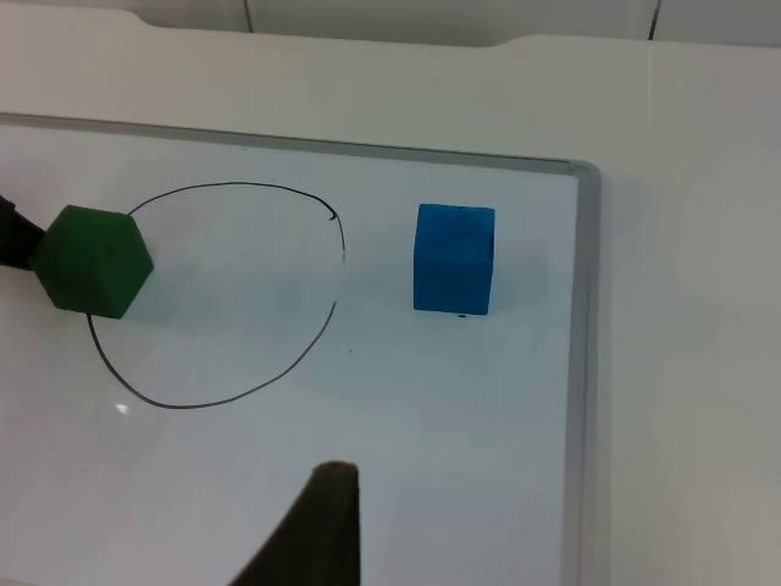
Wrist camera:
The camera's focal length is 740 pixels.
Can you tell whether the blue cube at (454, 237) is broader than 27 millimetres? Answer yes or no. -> yes
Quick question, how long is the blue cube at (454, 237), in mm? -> 67 millimetres
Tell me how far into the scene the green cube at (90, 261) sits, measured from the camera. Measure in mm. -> 454 millimetres
